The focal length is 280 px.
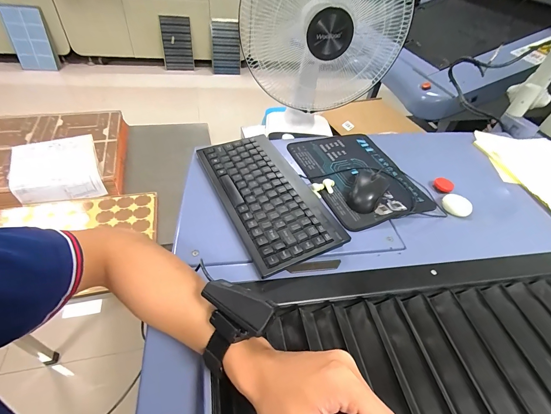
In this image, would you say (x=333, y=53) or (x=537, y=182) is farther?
(x=333, y=53)

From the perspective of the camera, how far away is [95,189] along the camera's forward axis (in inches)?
31.05

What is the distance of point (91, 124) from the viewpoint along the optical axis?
38.22 inches

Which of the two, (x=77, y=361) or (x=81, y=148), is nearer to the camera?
(x=81, y=148)

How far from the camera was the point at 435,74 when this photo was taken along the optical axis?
4.629 ft

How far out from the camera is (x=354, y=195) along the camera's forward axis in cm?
49.8

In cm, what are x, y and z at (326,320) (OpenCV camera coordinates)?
(6.7, 14.8, 36.7)

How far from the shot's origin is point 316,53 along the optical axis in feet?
2.642

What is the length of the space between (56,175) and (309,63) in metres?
0.850

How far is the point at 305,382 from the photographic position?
21.9cm

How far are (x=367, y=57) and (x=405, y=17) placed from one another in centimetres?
13.1

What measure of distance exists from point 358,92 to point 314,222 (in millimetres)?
680

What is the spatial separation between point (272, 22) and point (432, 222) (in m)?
1.046

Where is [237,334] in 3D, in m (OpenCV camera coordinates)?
(-0.034, 0.113, 0.248)

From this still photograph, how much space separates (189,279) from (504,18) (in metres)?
1.982

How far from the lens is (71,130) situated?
937 mm

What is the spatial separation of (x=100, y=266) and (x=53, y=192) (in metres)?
0.633

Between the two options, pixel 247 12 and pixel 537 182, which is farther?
pixel 247 12

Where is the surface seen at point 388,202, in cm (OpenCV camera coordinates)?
(20.7, -0.8, 51.3)

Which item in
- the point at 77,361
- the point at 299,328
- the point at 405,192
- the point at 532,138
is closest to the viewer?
the point at 299,328

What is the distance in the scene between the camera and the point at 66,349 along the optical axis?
3.597 feet

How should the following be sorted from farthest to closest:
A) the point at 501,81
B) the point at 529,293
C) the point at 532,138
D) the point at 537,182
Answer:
1. the point at 501,81
2. the point at 532,138
3. the point at 537,182
4. the point at 529,293

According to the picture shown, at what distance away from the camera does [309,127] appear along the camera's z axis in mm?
1099
